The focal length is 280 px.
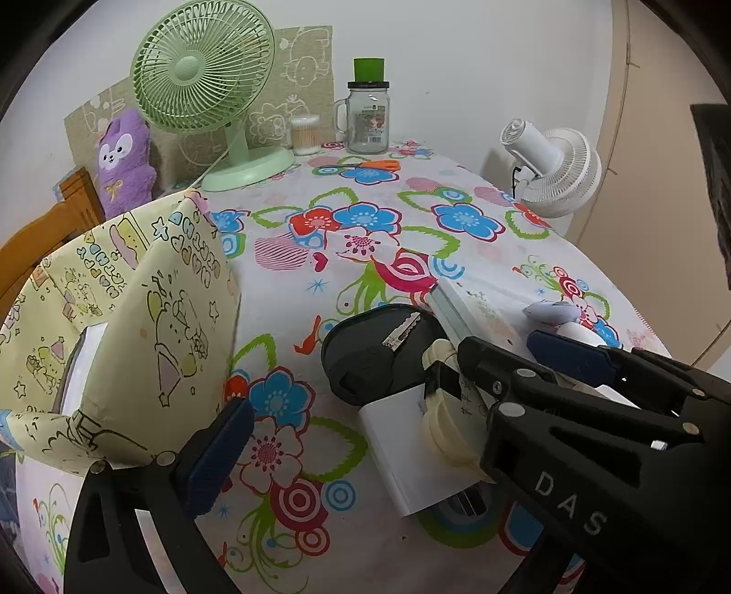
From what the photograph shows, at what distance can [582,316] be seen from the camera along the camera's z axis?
0.635ft

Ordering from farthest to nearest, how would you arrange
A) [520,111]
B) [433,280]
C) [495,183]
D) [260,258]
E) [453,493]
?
[495,183] > [520,111] > [260,258] > [433,280] > [453,493]

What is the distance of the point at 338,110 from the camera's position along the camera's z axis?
1.536 ft

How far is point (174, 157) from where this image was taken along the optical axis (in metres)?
0.397

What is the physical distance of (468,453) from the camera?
0.092 metres

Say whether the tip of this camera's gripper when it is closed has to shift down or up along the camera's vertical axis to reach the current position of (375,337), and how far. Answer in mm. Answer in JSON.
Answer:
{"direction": "up", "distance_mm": 25}

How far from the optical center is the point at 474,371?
111mm

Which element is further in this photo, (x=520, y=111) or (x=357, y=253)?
(x=520, y=111)

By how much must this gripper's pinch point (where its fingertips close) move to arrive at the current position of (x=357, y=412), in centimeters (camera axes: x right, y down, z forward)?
(-0.6, 1.6, 1.8)

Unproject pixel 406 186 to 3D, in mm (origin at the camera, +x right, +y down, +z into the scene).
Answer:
(50, -175, 338)

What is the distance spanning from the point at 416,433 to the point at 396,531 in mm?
52

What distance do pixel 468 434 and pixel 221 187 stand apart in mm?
453

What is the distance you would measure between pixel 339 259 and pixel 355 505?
185mm

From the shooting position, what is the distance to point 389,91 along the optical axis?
465mm

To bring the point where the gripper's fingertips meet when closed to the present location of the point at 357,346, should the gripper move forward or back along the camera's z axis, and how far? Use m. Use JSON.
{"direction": "forward", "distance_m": 0.022}

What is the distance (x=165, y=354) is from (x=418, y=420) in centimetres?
11.2

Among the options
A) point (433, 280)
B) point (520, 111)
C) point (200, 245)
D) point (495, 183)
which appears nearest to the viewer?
point (200, 245)

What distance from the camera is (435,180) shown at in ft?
1.178

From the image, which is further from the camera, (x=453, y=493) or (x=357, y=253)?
(x=357, y=253)

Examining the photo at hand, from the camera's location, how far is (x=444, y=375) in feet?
0.389

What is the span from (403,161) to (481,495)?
461 millimetres

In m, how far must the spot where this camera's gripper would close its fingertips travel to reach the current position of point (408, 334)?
0.045

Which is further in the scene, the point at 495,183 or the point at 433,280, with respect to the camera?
the point at 495,183

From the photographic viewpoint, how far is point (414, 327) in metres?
0.162

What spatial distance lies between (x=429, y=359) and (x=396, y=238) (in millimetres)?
154

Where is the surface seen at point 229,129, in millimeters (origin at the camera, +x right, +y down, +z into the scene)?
(-223, -306, 334)

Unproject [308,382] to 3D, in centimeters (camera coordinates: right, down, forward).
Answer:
(-3.5, 3.7, 16.0)
